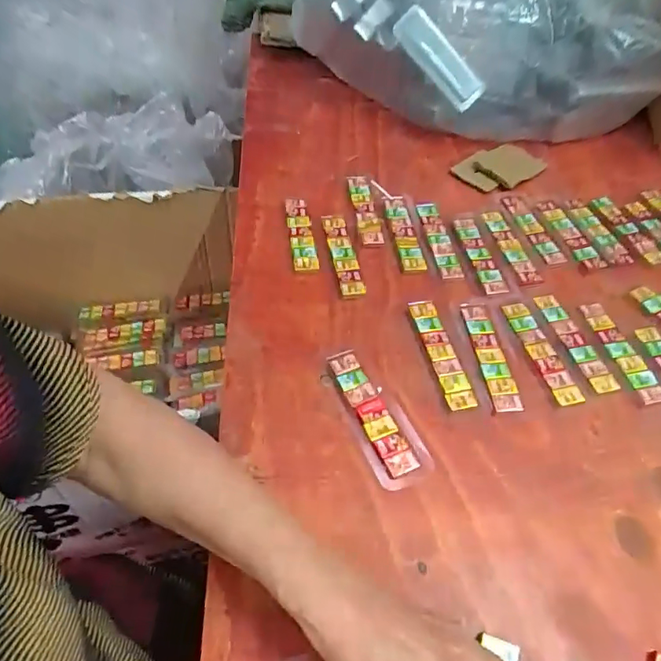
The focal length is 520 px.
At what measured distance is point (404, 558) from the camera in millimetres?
370

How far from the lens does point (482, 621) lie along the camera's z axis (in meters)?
0.35

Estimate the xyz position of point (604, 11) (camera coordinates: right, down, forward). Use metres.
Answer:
(0.358, -0.418, 0.664)

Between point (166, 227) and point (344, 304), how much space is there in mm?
377

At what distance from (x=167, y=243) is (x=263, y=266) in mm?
316

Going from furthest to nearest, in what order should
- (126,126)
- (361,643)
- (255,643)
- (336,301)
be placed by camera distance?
(126,126) → (336,301) → (255,643) → (361,643)

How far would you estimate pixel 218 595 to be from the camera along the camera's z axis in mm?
348

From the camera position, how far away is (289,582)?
0.954ft

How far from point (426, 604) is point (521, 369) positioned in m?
0.22

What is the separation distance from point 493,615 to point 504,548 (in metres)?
0.05

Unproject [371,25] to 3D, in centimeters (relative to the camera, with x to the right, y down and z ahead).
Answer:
(5.9, -44.3, 74.3)

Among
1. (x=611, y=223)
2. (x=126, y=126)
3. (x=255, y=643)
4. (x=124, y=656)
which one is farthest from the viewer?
(x=126, y=126)

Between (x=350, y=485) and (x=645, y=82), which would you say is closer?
(x=350, y=485)

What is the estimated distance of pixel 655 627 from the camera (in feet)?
1.15

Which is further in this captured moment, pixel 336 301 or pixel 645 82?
pixel 645 82

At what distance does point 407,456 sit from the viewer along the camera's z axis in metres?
0.41

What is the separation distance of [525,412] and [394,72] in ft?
1.73

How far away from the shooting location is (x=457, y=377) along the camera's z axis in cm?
45.9

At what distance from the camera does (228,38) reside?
4.542 ft

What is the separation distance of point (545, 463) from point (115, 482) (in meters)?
0.32

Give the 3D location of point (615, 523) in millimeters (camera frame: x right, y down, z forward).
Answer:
(218, 147, 396)

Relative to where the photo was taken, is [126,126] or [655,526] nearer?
[655,526]

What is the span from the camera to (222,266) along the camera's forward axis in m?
0.84
